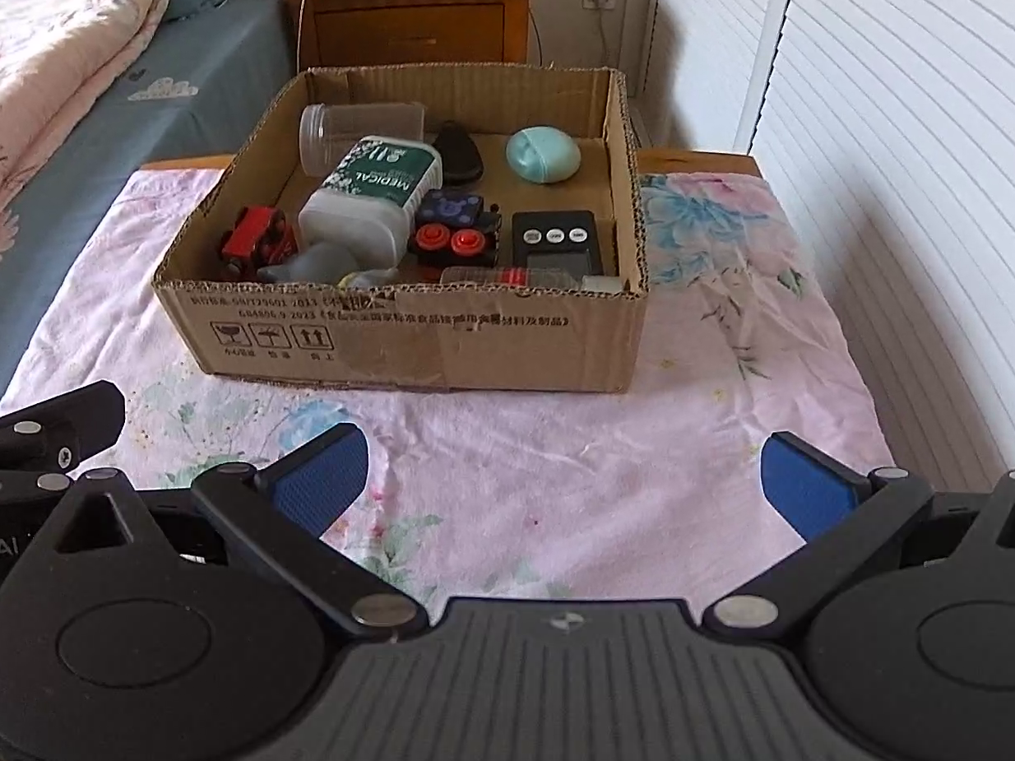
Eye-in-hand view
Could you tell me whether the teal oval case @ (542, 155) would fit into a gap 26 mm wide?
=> no
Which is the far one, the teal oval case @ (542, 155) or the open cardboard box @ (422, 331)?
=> teal oval case
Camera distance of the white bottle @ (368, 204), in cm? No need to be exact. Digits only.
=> 33
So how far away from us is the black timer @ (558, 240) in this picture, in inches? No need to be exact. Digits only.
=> 14
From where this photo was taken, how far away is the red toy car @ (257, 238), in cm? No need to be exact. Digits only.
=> 31
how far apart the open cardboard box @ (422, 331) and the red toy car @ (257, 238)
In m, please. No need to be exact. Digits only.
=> 0.12
